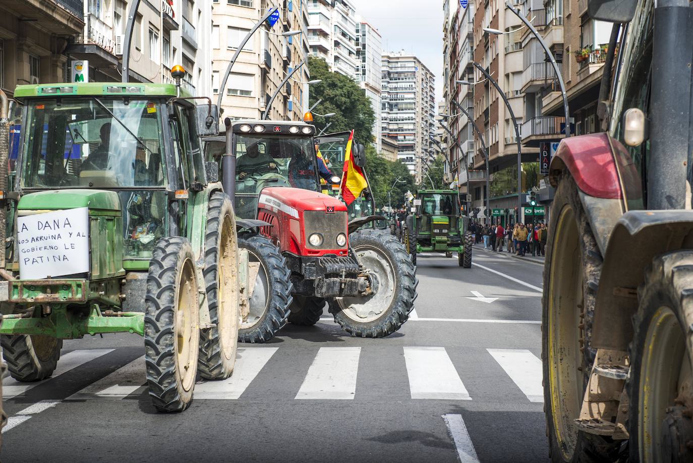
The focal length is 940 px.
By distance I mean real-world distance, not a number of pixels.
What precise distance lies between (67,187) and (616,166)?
4667 millimetres

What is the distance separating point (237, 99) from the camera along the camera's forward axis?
208 ft

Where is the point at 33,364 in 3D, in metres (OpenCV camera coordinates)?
(-2.64, 1.12, 7.91)

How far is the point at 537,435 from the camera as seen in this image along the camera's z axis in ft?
19.4

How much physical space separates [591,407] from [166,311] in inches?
140

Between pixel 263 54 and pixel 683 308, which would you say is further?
pixel 263 54

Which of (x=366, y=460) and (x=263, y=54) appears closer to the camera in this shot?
(x=366, y=460)

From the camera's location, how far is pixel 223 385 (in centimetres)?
790

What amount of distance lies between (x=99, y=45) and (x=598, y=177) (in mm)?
26651

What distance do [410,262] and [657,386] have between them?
861 centimetres

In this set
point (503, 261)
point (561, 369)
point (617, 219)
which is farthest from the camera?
point (503, 261)

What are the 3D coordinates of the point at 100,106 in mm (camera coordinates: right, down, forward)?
(-1889, -957, 7203)

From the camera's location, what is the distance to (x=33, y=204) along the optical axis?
6.22 metres

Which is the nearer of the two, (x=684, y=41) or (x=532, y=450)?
(x=684, y=41)

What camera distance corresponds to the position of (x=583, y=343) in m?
3.73

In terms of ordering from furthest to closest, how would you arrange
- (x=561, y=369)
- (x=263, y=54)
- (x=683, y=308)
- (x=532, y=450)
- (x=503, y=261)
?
1. (x=263, y=54)
2. (x=503, y=261)
3. (x=532, y=450)
4. (x=561, y=369)
5. (x=683, y=308)

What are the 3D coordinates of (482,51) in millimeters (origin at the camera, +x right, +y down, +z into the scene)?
(10924, -14376, 75062)

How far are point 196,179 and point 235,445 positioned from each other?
3.12 meters

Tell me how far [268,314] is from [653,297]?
7.94 m

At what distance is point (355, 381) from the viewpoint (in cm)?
808

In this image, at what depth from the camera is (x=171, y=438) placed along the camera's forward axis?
585 centimetres

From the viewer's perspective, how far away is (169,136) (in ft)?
23.9

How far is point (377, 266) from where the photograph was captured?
38.5 feet
